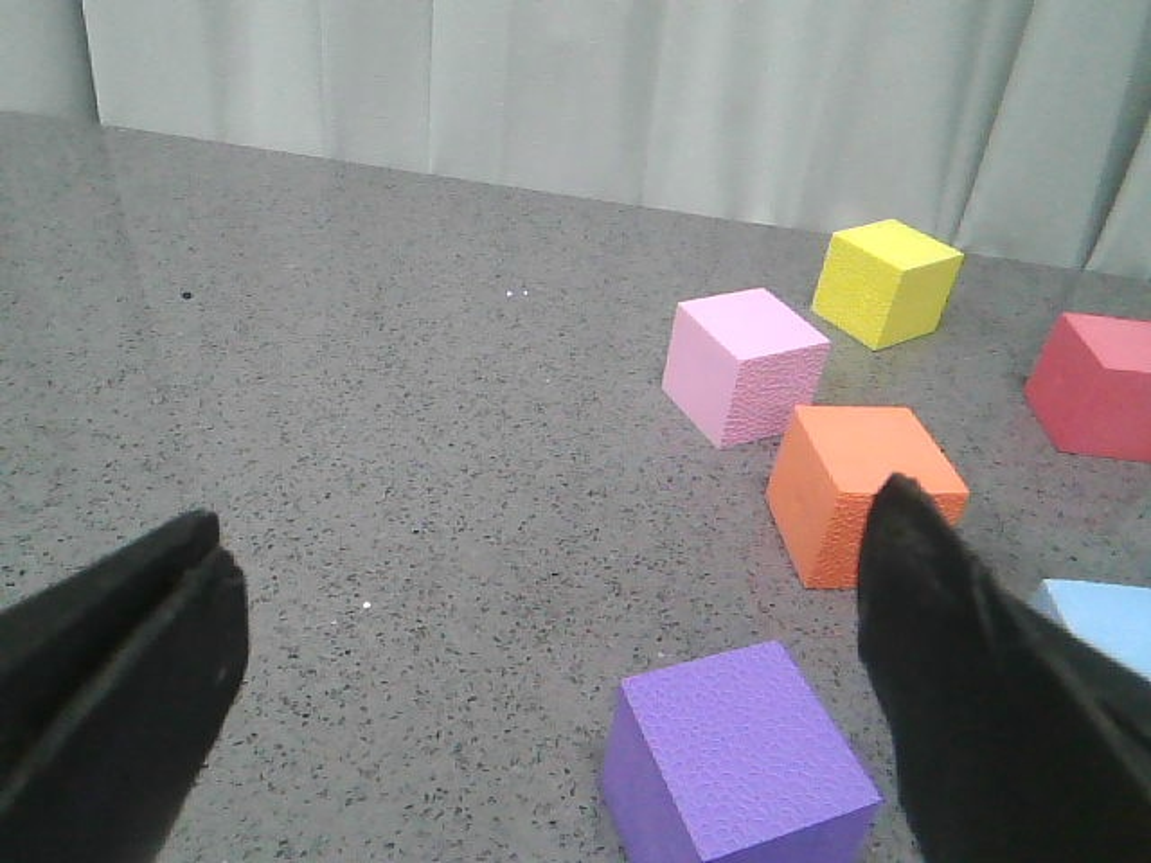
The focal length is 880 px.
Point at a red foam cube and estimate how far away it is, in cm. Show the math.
Position in the image: (1088, 387)
Opposite edges: (1088, 315), (1088, 453)
Size in the image = 453 − 315 = 138 px
Actual size ≈ 8.1 cm
Distance = focal length × actual size ÷ size in the image = 880 × 8.1 ÷ 138 = 51.7 cm
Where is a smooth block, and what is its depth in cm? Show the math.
Position in the image: (729, 765)
Opposite edges: (606, 752), (851, 752)
Size in the image = 851 − 606 = 245 px
Actual size ≈ 7.9 cm
Distance = focal length × actual size ÷ size in the image = 880 × 7.9 ÷ 245 = 28.4 cm
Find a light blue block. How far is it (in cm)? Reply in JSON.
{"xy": [1105, 615], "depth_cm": 33.0}
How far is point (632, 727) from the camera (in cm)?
27.8
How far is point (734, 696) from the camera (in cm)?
28.3
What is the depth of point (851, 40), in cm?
65.1
